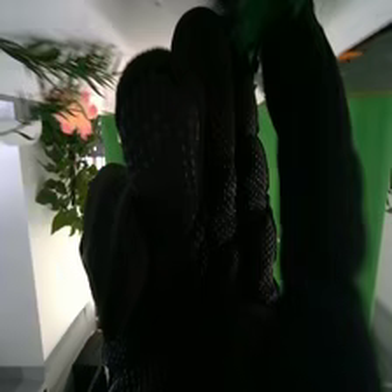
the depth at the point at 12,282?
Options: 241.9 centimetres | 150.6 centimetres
241.9 centimetres
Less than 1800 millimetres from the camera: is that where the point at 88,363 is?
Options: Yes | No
No
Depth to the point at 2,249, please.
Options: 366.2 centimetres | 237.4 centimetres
237.4 centimetres
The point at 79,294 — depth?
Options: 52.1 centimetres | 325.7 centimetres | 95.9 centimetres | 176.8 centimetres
325.7 centimetres
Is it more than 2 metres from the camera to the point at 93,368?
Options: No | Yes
Yes
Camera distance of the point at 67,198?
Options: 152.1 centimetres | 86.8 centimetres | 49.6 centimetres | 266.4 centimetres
266.4 centimetres
